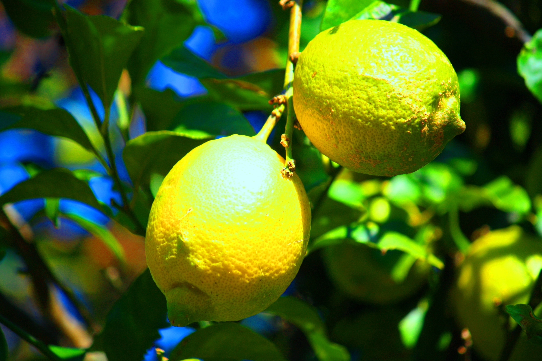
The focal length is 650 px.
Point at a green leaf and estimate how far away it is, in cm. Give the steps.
Location: (100, 50)
Edges: (90, 16), (110, 105)
Span in pixels = √((110 − 90)² + (105 − 16)²) = 91 px
Actual span ≈ 4.7 cm
Distance from the camera = focal length × actual span / span in pixels = 650 × 4.7 / 91 = 33.6 cm
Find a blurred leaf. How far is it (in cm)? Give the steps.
Location: (380, 243)
Edges: (316, 238), (442, 262)
Span in pixels = √((442 − 316)² + (262 − 238)²) = 128 px
Actual span ≈ 7.0 cm
Distance from the camera = focal length × actual span / span in pixels = 650 × 7.0 / 128 = 35.5 cm
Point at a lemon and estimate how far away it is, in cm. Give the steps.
Location: (226, 230)
Edges: (189, 323), (259, 141)
Span in pixels = √((259 − 189)² + (323 − 141)²) = 195 px
Actual span ≈ 7.8 cm
Distance from the camera = focal length × actual span / span in pixels = 650 × 7.8 / 195 = 26.0 cm
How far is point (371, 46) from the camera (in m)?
0.265
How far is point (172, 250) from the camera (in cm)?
25.7
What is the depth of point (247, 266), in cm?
25.7
